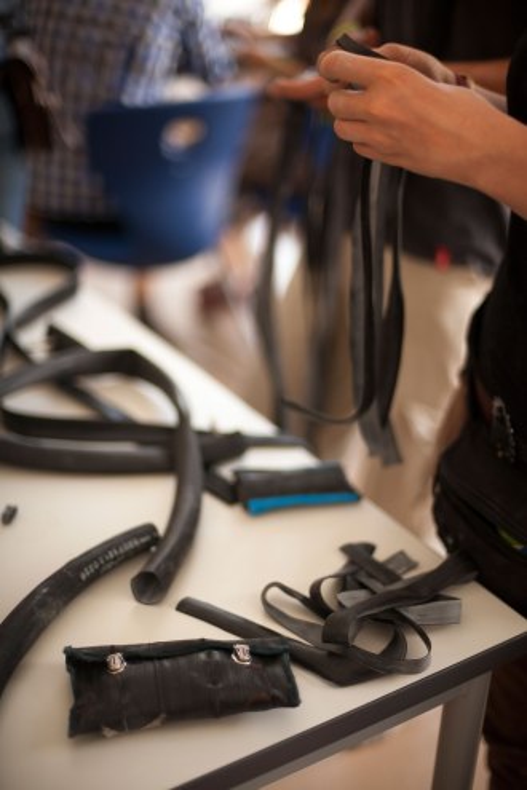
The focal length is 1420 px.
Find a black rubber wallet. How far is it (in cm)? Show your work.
Pixel: (176, 682)
Edge pixels: (74, 691), (291, 671)
Apparent span = √((291 - 74)² + (691 - 671)²) = 218 px
Real span ≈ 18.0 cm
Distance = focal length · real span / apparent span = 1420 · 18.0 / 218 = 117.2 cm
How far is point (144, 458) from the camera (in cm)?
151.9
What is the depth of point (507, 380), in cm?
126.4
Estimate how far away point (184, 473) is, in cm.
148.2
